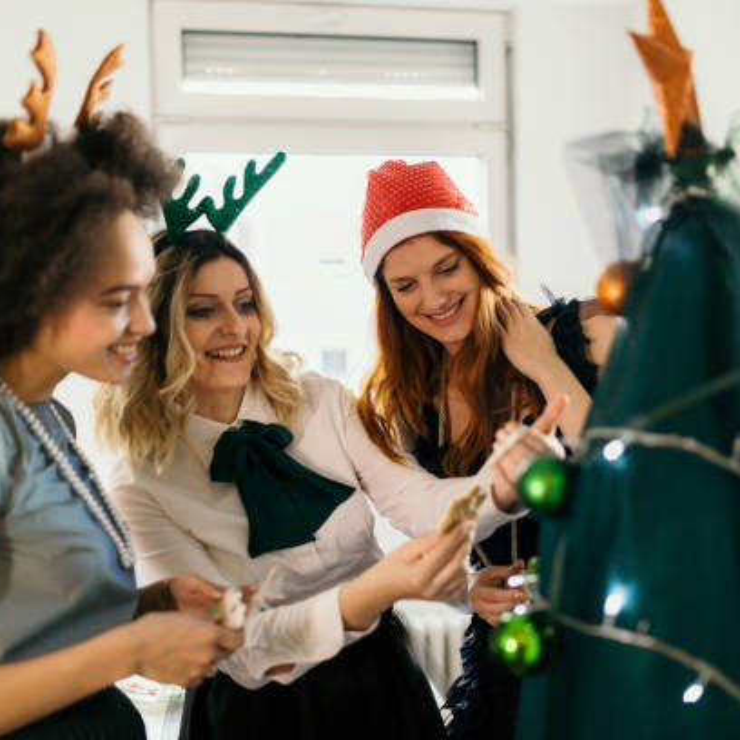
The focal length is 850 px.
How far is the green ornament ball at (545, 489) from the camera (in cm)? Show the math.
Edge pixels: (546, 454), (546, 516)
True span ≈ 5.8 cm
Span in pixels = 516 − 454 = 62 px
Distance from the camera = focal length × true span / span in pixels = 850 × 5.8 / 62 = 79.5 cm
